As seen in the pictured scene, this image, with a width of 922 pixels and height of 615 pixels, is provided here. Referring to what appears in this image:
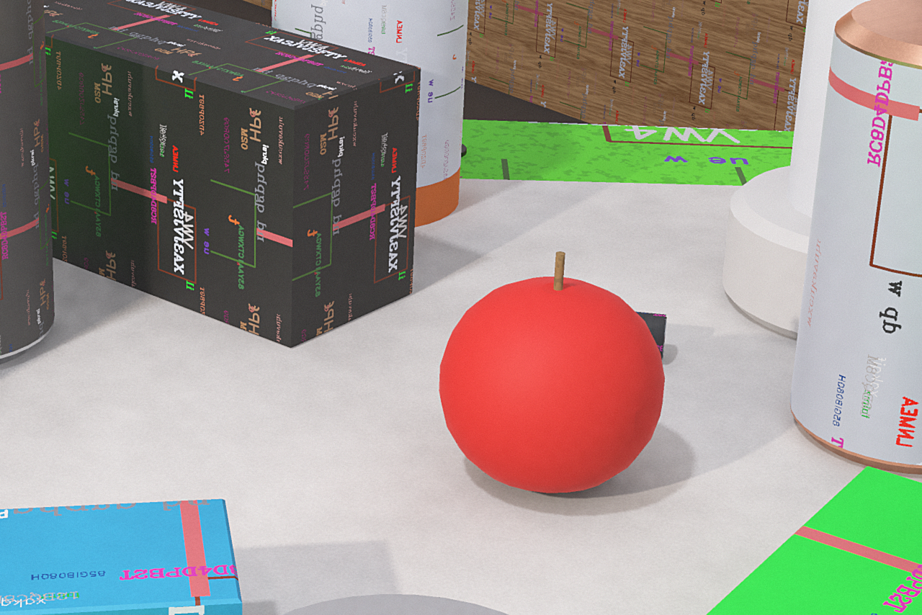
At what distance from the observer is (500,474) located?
1.805ft

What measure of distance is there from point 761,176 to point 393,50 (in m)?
0.132

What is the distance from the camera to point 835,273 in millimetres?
575

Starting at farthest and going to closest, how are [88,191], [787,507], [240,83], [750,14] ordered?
[750,14], [88,191], [240,83], [787,507]

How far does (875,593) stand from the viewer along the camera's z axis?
1.532 ft

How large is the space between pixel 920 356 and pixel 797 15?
297.0 cm

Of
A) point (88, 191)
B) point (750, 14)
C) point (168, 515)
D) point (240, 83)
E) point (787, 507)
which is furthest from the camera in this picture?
point (750, 14)

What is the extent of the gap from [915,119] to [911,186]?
0.019m

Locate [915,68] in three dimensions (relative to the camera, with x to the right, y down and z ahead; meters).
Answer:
(0.117, -0.062, 0.540)

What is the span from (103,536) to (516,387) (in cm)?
12.1

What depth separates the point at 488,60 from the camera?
403.3cm

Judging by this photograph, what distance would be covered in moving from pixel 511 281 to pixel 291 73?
0.110m

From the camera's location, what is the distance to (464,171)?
802mm

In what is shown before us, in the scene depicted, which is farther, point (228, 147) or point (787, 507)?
point (228, 147)

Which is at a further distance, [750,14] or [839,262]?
[750,14]

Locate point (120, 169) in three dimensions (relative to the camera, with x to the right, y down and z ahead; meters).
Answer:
(-0.109, -0.044, 0.668)

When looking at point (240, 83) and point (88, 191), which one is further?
point (88, 191)

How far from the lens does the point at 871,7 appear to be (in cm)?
57.5

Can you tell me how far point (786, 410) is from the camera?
2.034ft

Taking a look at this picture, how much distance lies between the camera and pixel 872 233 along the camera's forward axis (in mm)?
561

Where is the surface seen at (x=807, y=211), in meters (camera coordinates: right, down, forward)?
(0.111, -0.031, 0.672)

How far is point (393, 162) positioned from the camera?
2.161ft

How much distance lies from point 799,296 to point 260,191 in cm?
17.2
